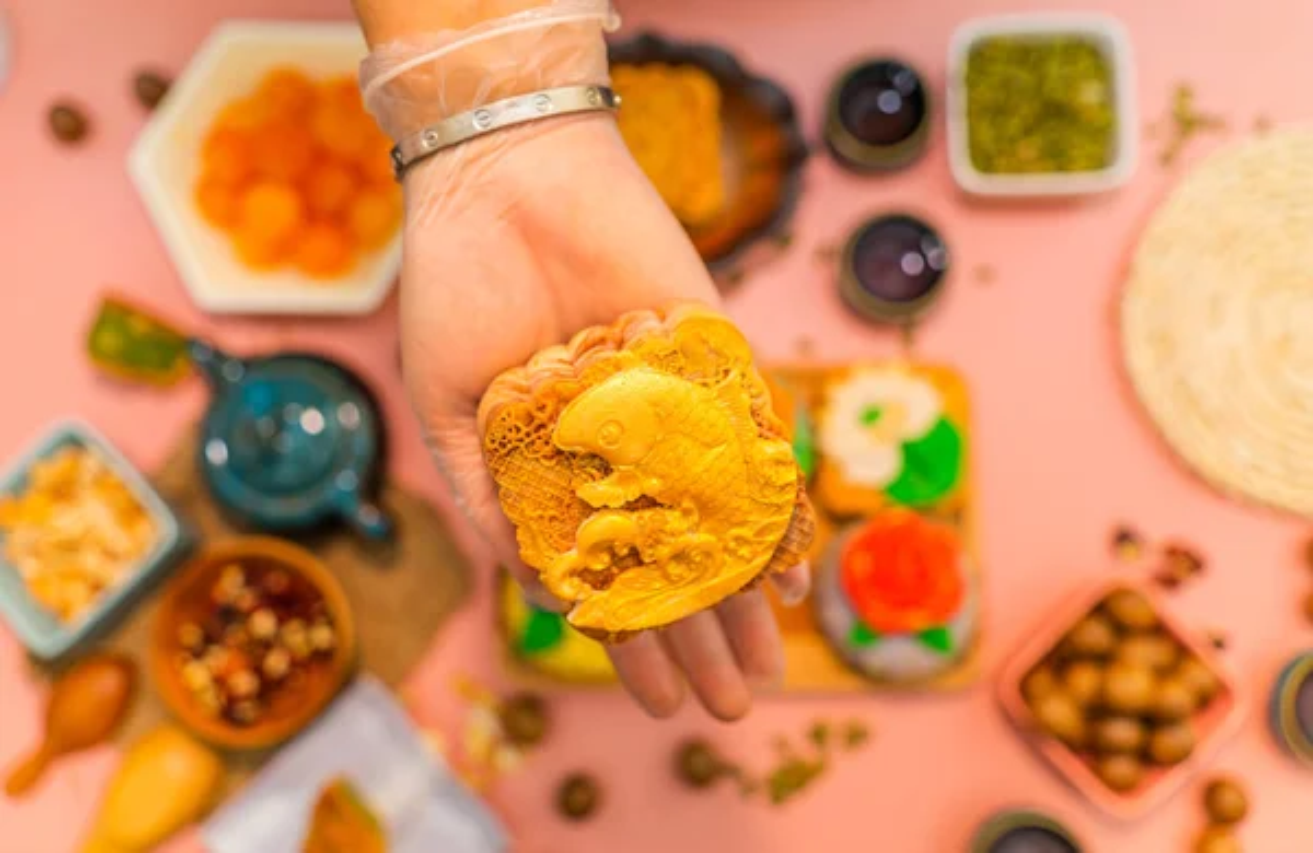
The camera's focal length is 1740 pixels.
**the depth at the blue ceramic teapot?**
0.671 m.

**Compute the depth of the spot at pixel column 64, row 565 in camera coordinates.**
0.672 m.

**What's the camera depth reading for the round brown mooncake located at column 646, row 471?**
0.504 m.

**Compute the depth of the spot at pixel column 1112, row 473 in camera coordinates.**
0.699 m.

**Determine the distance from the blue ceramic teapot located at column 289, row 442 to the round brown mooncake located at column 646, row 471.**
0.217 m.

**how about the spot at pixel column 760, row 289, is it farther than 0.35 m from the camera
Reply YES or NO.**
YES.

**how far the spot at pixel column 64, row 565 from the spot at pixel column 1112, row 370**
0.421 m.

